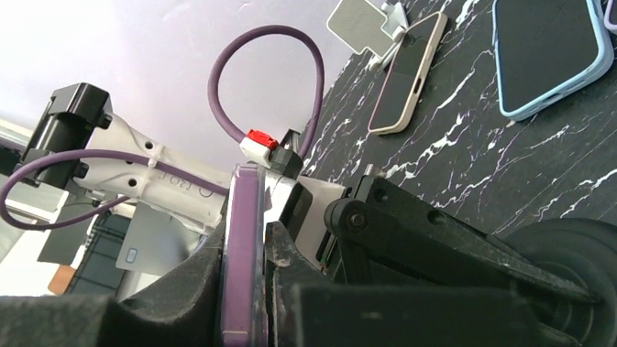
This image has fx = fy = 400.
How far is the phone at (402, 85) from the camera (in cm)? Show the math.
True size ≈ 16.0 cm
Edges: (384, 134), (428, 15)
Size in pixels = √((428 − 384)² + (134 − 15)²) = 127 px
Depth = focal length × true size ÷ size in pixels = 400 × 16.0 ÷ 127 = 50.4 cm
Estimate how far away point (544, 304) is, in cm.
20.2
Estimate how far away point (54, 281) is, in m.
2.529
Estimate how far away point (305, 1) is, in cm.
71.4
